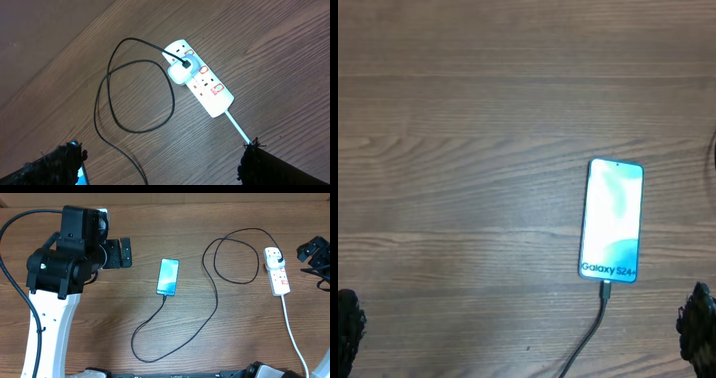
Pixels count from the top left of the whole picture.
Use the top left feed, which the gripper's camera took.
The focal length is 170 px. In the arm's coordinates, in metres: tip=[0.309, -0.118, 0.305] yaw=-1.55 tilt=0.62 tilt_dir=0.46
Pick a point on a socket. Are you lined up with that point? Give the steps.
Socket: at (209, 90)
Spot straight below the gripper: (202, 122)
Gap right in the picture ≈ 0.019 m
Gap up in the picture ≈ 0.074 m
Picture right, in the arm's axes = (cos(yaw), sin(yaw)) = (cos(-1.55), sin(-1.55)) = (0.021, -1.000)
Picture up, in the arm's axes = (-sin(yaw), cos(yaw)) = (1.000, 0.021)
Move = gap right × picture right + gap up × picture up = 0.019 × (0.021, -1.000) + 0.074 × (1.000, 0.021) = (0.074, -0.017) m
Target = tip + move = (0.309, -0.118) + (0.074, -0.017) = (0.383, -0.135) m
Length of the move = √(0.074² + (-0.017)²) = 0.076 m
Lined up (within 0.02 m)? 0.076 ≥ 0.02, so no
